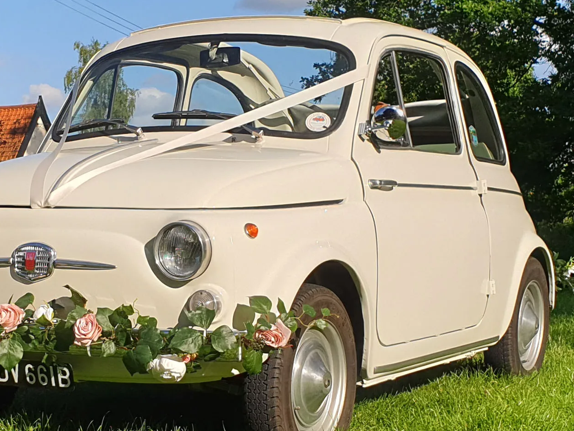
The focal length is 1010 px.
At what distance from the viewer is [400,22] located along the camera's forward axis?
22.1 m

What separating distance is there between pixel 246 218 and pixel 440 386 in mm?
2431

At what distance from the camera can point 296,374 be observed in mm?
4101

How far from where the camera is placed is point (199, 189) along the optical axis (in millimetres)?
3893

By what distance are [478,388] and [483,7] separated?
16148 mm

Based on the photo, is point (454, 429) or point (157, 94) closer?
point (454, 429)

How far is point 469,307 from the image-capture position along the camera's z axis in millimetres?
5492

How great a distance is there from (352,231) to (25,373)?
1491 mm

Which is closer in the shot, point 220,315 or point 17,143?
point 220,315

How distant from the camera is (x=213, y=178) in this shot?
3.97m

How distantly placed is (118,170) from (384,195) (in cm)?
131

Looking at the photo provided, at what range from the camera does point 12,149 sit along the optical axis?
28.5 meters

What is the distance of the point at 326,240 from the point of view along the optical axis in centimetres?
417

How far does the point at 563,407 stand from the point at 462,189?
125 cm

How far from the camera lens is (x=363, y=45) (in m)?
5.09

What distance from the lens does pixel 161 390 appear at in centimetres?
528

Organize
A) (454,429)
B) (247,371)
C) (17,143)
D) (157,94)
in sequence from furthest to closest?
(17,143) > (157,94) > (454,429) > (247,371)

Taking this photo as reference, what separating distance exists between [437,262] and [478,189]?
835 mm

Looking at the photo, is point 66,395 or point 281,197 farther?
point 66,395

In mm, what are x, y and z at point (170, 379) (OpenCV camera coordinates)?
(-422, 594, 3652)

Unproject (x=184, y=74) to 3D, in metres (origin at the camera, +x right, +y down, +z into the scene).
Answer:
(-0.55, -0.76, 5.44)

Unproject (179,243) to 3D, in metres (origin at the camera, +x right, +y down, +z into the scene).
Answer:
(-0.40, 0.10, 3.76)

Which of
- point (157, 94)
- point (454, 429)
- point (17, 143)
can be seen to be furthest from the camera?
point (17, 143)
